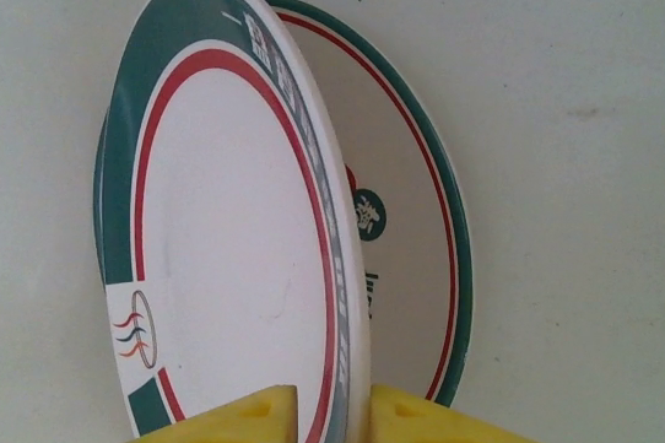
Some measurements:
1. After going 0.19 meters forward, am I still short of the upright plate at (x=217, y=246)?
no
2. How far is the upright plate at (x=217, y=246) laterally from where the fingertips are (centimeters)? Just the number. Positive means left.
4.3
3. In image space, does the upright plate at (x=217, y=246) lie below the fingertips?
no
